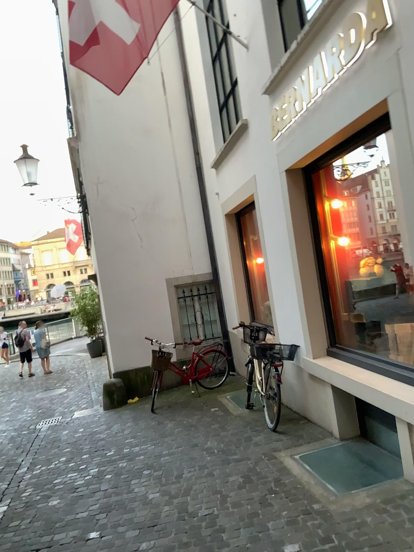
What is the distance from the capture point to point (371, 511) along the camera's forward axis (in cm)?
285

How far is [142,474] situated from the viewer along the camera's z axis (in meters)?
4.24

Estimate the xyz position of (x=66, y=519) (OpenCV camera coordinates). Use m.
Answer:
(-1.10, 1.97, 3.63)

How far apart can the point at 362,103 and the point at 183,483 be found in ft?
10.6

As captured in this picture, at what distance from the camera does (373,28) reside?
279 centimetres

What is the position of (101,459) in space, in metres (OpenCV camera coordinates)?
(-1.12, 2.03, 4.93)

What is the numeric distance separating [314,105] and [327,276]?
1.77m

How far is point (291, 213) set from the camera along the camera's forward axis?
4668 millimetres

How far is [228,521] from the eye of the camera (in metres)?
3.04

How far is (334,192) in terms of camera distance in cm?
452

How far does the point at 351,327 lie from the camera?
471 cm

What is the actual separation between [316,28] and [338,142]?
0.87 metres

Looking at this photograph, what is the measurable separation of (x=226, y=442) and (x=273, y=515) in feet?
5.69

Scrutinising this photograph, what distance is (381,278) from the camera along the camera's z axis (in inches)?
172

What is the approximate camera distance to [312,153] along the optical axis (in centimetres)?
394

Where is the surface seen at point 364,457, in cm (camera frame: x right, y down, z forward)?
(127, 150, 368)

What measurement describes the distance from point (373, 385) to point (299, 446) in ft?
3.96
